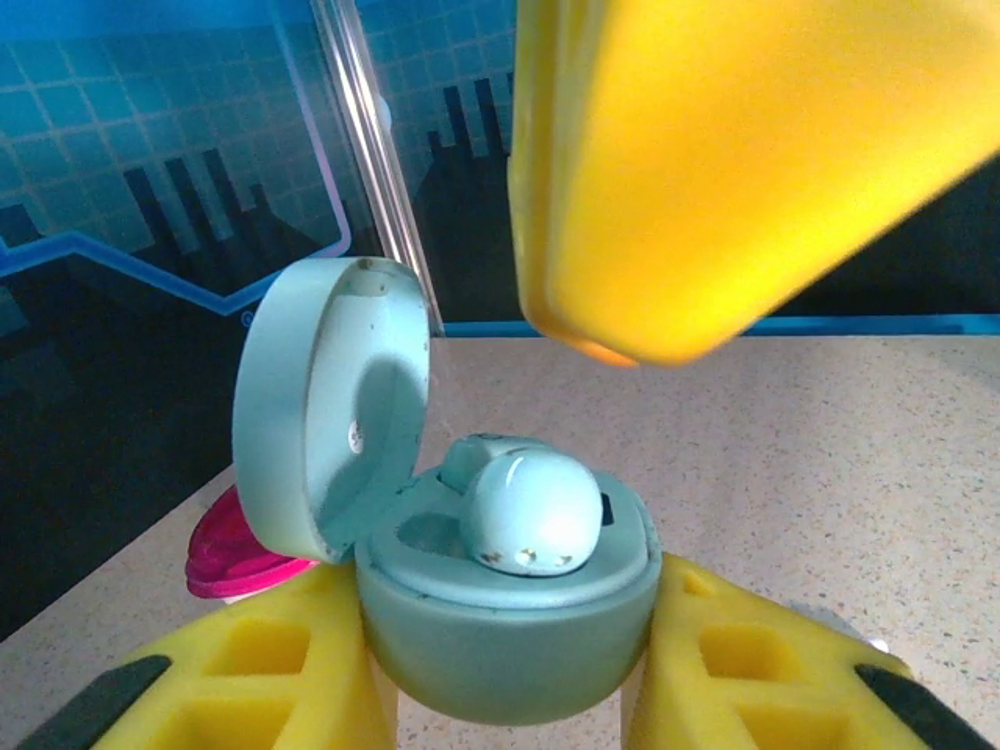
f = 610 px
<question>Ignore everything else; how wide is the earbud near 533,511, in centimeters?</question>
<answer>1.5 cm</answer>
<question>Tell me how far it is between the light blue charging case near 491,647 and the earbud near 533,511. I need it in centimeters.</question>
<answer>1.4 cm</answer>
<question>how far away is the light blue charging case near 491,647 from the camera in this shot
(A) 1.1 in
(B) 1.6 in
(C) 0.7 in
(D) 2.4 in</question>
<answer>(D)</answer>
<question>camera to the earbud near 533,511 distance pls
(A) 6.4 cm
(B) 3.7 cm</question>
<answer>(A)</answer>
